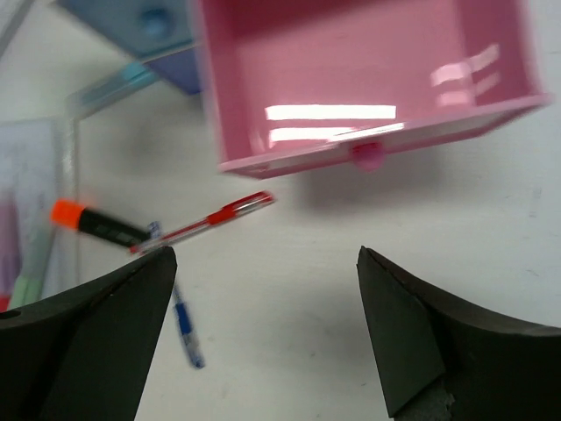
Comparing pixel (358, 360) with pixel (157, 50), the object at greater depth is pixel (358, 360).
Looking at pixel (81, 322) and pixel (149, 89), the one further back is pixel (149, 89).
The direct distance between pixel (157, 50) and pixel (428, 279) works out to 28.2cm.
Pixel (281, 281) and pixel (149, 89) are 23.4cm apart.
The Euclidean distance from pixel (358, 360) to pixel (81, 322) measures 27.8cm.
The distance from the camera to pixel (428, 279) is 29.6cm.
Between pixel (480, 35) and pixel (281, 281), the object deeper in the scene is pixel (281, 281).
